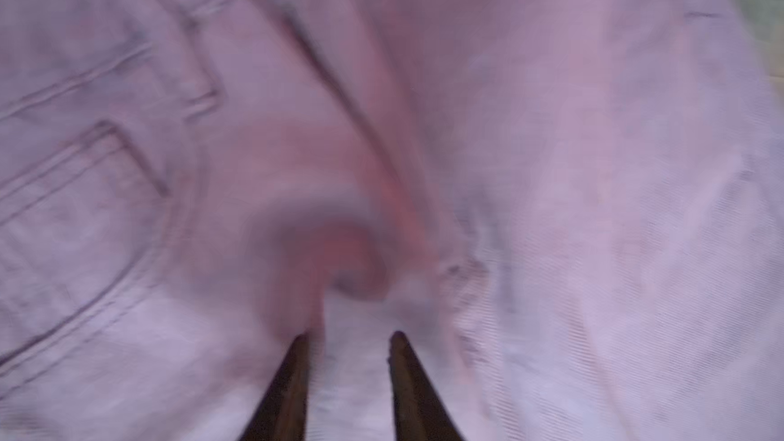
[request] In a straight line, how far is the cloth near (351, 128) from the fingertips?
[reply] 7.4 centimetres
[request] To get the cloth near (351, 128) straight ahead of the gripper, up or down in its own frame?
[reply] up
